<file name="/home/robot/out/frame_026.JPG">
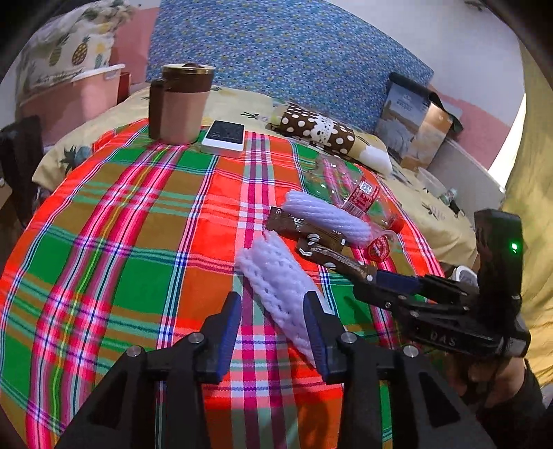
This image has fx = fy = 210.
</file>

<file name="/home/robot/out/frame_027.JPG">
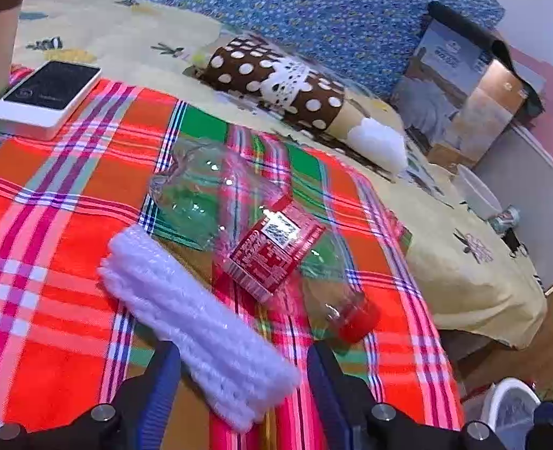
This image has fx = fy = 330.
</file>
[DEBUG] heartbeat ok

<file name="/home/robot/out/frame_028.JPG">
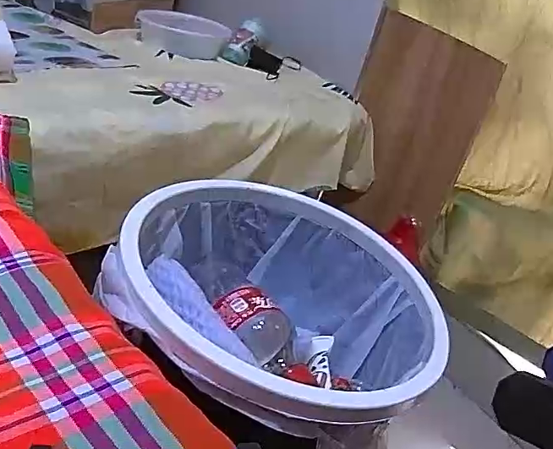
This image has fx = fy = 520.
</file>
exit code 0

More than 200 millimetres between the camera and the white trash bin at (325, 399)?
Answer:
Yes
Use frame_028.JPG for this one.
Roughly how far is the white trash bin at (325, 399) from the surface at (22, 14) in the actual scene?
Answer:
About 1321 millimetres
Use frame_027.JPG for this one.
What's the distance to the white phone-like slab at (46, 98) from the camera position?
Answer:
About 224 millimetres
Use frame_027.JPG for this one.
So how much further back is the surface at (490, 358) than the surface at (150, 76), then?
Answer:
About 427 millimetres
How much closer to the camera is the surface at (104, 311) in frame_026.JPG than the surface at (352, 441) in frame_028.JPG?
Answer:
180 millimetres
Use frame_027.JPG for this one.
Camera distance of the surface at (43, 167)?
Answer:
About 184 millimetres
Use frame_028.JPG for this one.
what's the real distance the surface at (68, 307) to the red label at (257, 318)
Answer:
About 155 millimetres
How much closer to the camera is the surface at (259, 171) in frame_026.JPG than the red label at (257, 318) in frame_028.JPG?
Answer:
77 millimetres
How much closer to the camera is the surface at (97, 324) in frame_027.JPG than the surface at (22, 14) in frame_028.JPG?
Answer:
1051 millimetres
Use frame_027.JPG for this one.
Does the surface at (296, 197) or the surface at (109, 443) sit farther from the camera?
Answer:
The surface at (296, 197)
